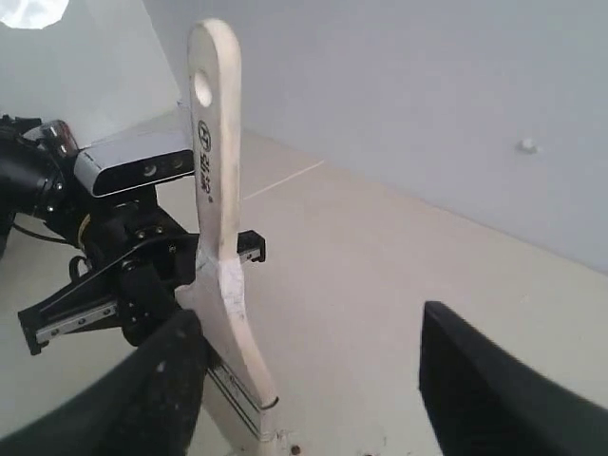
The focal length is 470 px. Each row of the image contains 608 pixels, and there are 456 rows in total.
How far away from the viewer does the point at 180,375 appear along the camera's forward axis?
0.101 metres

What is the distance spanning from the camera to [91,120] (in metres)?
1.999

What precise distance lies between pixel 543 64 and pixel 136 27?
1.868 m

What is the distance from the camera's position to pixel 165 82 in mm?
2042

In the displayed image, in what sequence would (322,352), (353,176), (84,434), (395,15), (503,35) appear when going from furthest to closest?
(353,176), (395,15), (322,352), (503,35), (84,434)

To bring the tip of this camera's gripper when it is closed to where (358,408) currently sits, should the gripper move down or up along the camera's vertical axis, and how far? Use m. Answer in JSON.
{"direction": "down", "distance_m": 0.142}

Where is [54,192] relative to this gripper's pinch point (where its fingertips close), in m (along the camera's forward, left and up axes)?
(0.236, 0.188, 0.047)

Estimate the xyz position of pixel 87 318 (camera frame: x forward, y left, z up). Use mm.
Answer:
(268, 122, -62)

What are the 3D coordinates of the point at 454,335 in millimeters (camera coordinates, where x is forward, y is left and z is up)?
(98, -32, -26)

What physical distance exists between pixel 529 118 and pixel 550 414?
0.452 m

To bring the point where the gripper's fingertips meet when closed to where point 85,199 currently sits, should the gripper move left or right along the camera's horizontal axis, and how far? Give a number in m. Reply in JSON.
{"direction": "left", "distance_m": 0.154}

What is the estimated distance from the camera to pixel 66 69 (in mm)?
1911

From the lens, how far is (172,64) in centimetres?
196.7

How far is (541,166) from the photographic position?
1.576ft

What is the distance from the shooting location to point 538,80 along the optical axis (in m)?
0.435

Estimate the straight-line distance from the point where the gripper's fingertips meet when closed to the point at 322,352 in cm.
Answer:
39.0

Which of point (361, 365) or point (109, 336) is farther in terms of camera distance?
point (109, 336)

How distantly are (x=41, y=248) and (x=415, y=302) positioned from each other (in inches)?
34.60

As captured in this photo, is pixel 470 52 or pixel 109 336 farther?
pixel 109 336

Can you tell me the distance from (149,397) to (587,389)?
0.393 metres

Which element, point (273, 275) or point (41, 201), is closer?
point (41, 201)

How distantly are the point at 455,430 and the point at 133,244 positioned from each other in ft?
0.765

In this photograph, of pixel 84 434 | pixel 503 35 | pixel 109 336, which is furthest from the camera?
pixel 109 336

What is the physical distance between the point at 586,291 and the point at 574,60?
0.218 m

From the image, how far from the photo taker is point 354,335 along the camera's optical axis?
1.639 feet

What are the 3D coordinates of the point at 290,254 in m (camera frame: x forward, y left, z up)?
(0.689, 0.018, -0.065)

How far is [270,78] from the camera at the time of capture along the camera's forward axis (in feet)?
3.455
